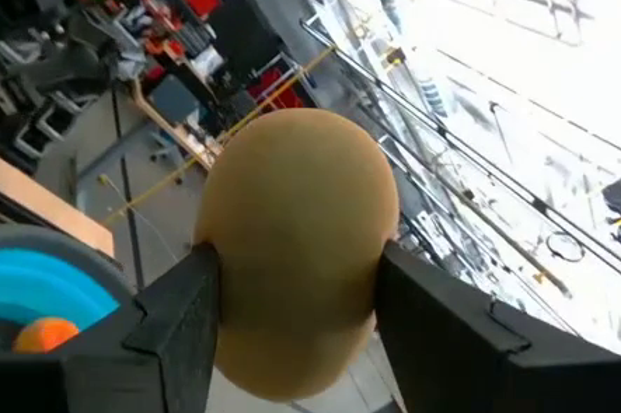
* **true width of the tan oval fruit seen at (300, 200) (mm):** 41
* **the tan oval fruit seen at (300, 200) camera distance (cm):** 9
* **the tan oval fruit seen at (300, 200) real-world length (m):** 0.07
